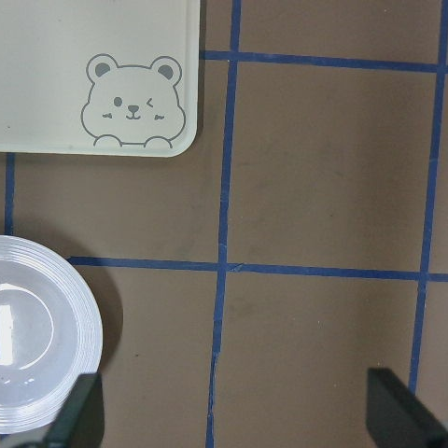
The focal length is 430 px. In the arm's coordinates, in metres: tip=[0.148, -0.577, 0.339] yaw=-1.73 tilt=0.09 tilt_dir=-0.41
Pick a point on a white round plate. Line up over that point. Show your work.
White round plate: pixel (2, 326)
Spot straight below the gripper: (204, 267)
Offset right in the picture ~ -0.236 m
Offset up in the picture ~ -0.061 m
Picture right, in the arm's axes = (cos(yaw), sin(yaw)) = (cos(-1.73), sin(-1.73)) = (-0.159, -0.987)
Picture up, in the arm's axes = (-sin(yaw), cos(yaw)) = (0.987, -0.159)
Move = offset right * picture right + offset up * picture up = -0.236 * (-0.159, -0.987) + (-0.061) * (0.987, -0.159) = (-0.023, 0.243) m
Target = tip + move = (0.148, -0.577) + (-0.023, 0.243) = (0.125, -0.334) m
Length of the move = sqrt((-0.023)**2 + 0.243**2) = 0.244 m
Lined up before the move (within 0.02 m)? 0.244 >= 0.02, so no
